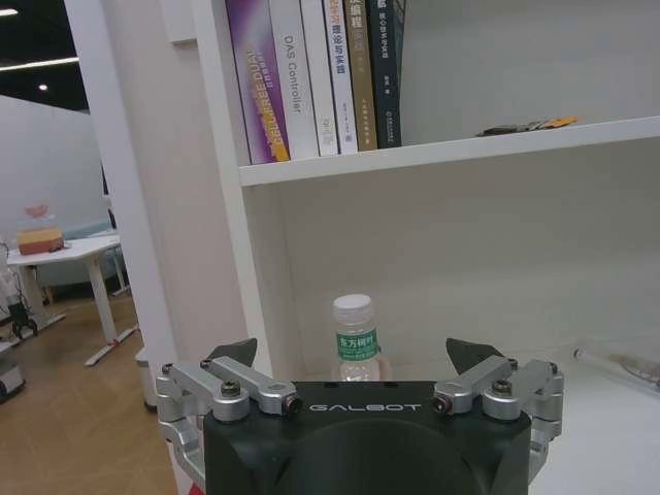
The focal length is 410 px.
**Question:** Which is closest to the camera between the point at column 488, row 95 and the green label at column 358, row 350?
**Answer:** The nearer one is the green label at column 358, row 350.

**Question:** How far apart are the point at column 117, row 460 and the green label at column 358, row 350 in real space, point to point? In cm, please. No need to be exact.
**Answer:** The distance is about 179 centimetres.

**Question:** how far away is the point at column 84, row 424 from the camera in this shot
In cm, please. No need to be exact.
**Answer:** Around 200 centimetres.

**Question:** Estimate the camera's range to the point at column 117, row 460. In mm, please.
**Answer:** I'd say 1709 millimetres.

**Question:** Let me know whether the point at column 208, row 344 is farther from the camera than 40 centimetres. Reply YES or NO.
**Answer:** YES

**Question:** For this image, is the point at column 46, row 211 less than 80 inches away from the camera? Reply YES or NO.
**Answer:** NO

